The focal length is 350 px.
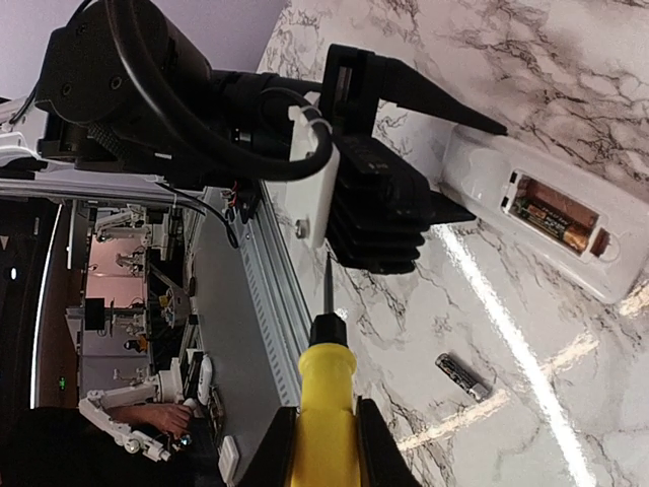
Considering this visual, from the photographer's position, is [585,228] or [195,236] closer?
[585,228]

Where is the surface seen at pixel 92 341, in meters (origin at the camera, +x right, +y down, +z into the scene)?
(-2.279, 1.021, 2.963)

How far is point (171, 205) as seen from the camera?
0.828m

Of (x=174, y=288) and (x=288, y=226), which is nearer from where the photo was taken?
(x=288, y=226)

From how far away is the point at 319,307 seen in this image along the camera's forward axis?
1.168ft

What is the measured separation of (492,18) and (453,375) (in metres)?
0.241

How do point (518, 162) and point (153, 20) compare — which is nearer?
point (153, 20)

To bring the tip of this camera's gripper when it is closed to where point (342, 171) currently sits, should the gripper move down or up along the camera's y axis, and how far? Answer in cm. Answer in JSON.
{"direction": "up", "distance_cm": 7.2}

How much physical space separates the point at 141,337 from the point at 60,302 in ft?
5.643

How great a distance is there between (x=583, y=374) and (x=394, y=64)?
0.588 ft

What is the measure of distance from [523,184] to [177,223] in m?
1.357

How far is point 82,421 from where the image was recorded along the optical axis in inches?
28.80

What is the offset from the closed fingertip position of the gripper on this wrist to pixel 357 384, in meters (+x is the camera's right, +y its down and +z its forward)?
(0.034, 0.076, 0.199)

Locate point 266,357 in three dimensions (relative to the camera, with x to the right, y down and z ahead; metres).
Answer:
(-0.070, 0.162, 0.466)

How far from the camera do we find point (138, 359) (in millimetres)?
3104

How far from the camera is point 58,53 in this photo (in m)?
0.100

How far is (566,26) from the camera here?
140mm

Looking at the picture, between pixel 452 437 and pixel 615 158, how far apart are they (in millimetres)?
197

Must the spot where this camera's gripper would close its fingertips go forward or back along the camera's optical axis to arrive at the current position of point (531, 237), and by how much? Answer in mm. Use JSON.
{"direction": "forward", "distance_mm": 56}

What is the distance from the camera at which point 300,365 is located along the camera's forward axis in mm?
107

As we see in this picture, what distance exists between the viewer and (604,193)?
11.4 cm

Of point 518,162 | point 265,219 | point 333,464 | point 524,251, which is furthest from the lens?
point 265,219

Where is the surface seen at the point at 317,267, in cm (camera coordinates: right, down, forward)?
(0.1, 2.8, 36.5)

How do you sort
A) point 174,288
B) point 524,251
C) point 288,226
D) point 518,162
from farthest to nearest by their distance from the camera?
point 174,288 → point 288,226 → point 524,251 → point 518,162

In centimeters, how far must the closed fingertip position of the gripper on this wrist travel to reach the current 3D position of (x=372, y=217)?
5.9

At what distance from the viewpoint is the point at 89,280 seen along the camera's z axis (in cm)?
338.2

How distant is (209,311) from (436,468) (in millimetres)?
642
